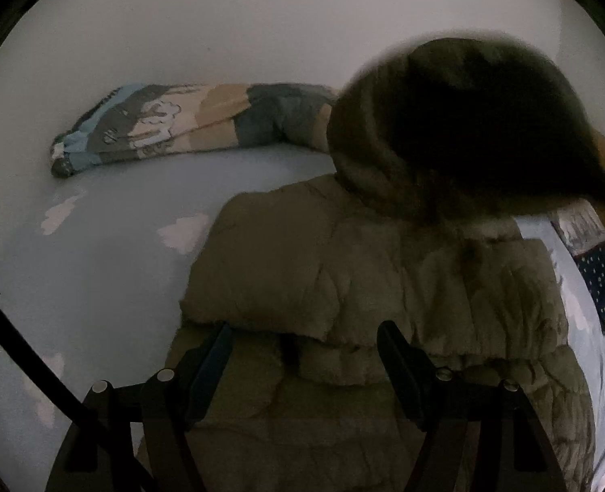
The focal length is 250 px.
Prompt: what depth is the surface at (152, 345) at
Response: 20.8 cm

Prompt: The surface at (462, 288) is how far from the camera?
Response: 19.0 cm

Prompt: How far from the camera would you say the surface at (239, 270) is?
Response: 19.6 cm

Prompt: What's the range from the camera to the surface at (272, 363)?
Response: 17.2 cm

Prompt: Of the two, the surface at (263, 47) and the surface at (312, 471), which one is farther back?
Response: the surface at (263, 47)

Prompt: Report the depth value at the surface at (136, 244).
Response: 30.6 cm

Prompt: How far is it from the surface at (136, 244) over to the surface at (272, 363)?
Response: 27.2 cm

